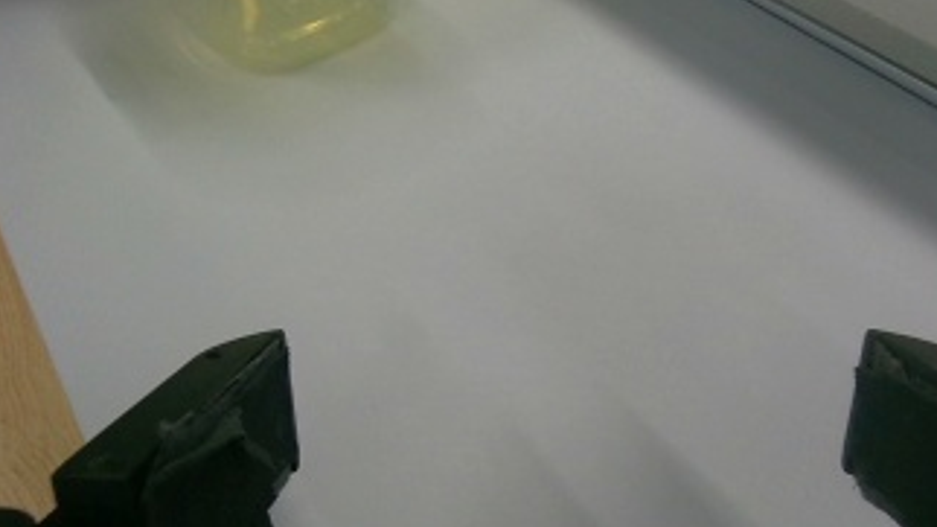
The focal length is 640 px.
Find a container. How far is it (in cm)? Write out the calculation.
Position in the image: (274, 10)
Edge pixels: (178, 23), (388, 23)
Apparent size = 388 - 178 = 210 px
Physical size ≈ 7.6 cm
Distance from the camera = focal length * physical size / apparent size = 640 * 7.6 / 210 = 23.2 cm
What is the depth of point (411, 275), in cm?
16.7
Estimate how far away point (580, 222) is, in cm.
17.4
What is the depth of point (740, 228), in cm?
17.1
